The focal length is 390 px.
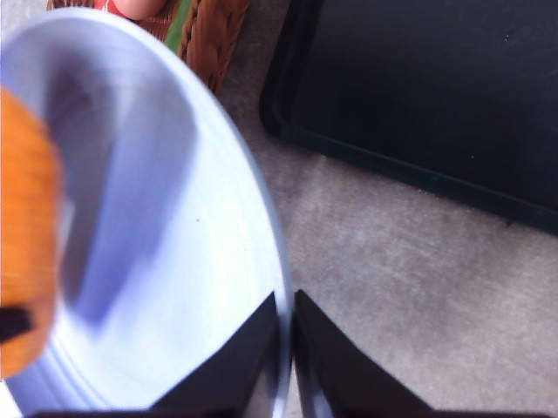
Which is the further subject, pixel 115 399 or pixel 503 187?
pixel 503 187

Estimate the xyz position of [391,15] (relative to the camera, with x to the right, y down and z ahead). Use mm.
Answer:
(59, -109, 223)

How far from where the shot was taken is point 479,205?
192 millimetres

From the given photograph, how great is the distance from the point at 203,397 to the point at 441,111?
186mm

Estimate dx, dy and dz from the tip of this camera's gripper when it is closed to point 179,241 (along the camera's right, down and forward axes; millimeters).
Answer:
(-42, -17, 28)

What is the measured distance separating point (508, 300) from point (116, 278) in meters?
0.180

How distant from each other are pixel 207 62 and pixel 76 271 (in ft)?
0.480

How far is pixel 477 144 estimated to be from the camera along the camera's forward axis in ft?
0.637

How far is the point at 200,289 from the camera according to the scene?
14.4cm

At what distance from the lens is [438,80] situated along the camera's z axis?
8.13 inches

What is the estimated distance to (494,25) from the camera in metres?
0.193

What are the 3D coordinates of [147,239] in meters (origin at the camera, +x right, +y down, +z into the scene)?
(-0.057, 0.013, 0.163)

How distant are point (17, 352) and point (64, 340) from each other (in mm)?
20

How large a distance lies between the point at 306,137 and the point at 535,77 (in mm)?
121

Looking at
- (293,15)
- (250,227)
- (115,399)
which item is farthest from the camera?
(293,15)

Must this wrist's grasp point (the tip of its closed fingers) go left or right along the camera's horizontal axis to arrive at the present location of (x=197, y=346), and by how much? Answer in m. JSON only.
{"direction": "left", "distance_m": 0.033}

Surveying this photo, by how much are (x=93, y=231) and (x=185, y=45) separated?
12.3cm

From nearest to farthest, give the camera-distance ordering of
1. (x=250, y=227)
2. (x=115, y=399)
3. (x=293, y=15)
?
(x=250, y=227), (x=115, y=399), (x=293, y=15)

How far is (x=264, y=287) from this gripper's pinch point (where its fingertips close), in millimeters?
9

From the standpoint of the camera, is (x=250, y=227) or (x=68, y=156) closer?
(x=250, y=227)

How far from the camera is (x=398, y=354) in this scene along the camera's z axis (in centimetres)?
21.2

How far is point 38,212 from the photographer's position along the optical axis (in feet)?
0.550

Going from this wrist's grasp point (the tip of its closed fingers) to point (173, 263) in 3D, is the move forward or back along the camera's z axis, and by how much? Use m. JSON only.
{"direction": "forward", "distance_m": 0.030}

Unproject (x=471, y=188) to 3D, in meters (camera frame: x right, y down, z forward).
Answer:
(0.091, -0.009, 0.194)

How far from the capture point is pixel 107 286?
177 millimetres

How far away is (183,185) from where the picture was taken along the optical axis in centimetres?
14.4
